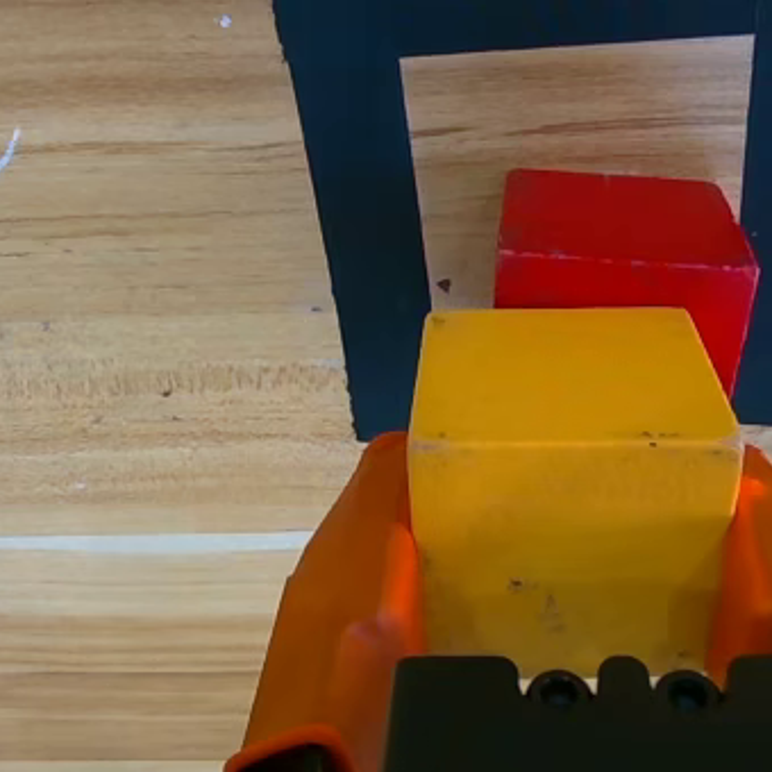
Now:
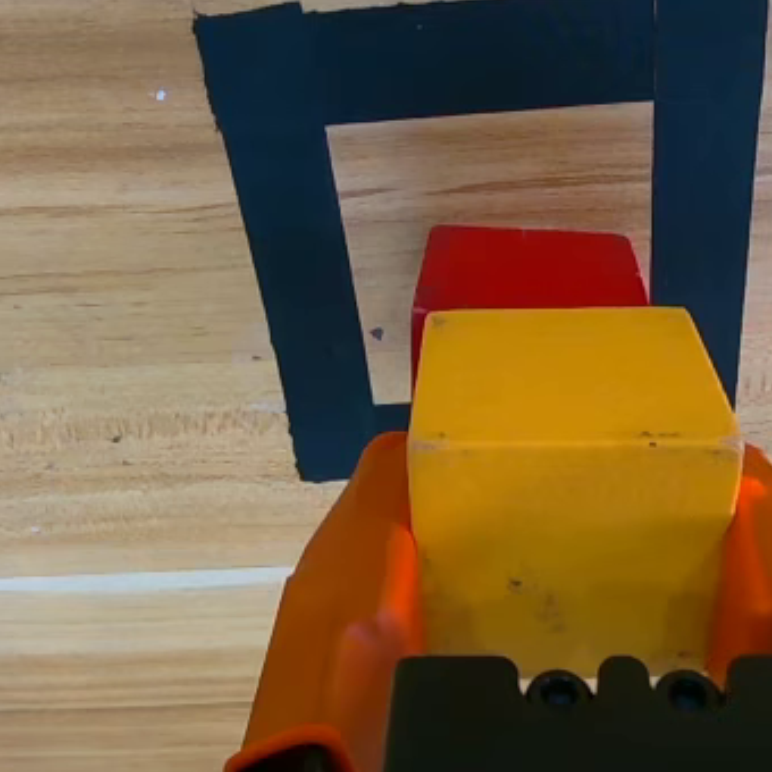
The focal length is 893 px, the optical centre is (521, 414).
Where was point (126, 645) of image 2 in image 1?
[170, 609]
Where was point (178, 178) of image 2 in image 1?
[241, 113]
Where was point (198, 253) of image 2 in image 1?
[259, 195]
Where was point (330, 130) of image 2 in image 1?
[404, 63]
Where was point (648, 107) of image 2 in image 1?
[747, 42]
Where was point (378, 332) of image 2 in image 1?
[445, 284]
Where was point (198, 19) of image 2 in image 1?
out of view
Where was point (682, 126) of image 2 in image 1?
out of view
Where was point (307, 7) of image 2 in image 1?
out of view
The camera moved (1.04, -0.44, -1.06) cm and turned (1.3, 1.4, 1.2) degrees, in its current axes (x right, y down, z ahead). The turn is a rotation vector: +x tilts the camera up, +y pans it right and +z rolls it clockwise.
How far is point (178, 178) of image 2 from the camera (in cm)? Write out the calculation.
Match in image 1: (241, 113)
Lens distortion: small
Corrected for the turn = (241, 113) rotated by (-1.3, -1.4, -1.2) degrees = (213, 139)
Shift in y = 139 − 178 = -39 px
Pixels from centre = 139 − 414 = -275 px
Depth = (focal length × move down − pixels from centre × move ahead) / shift = (893 × (-0.44) − (-275) × (-1.06)) / (-39) = (-392.92 − 291.5) / (-39) = -684.42 / (-39) = 17.5 cm
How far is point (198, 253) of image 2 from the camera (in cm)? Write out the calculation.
Match in image 1: (259, 195)
Lens distortion: small
Corrected for the turn = (259, 195) rotated by (-1.3, -1.4, -1.2) degrees = (232, 221)
Shift in x = 232 − 198 = 34 px
Pixels from centre = 232 − 521 = -289 px
Depth = (focal length × move right − pixels from centre × move ahead) / shift = (893 × 1.04 − (-289) × (-1.06)) / 34 = (928.72 − 306.34) / 34 = 622.38 / 34 = 18.3 cm
